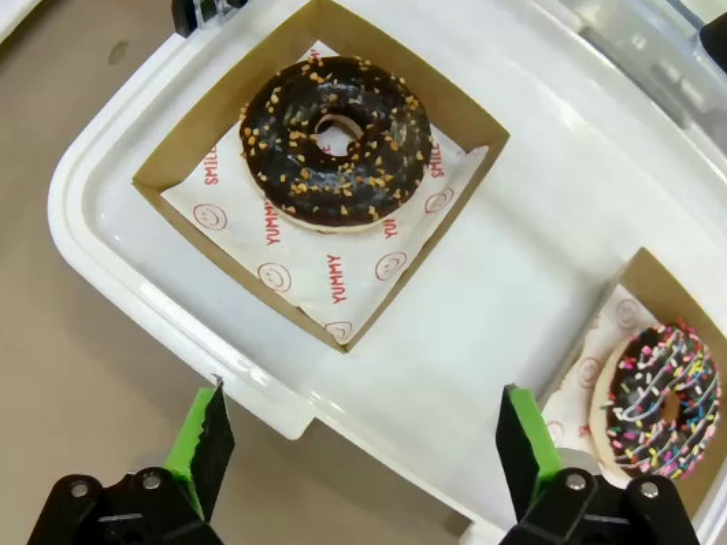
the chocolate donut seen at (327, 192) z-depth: 21.8 centimetres
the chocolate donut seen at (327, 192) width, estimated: 8.8 centimetres
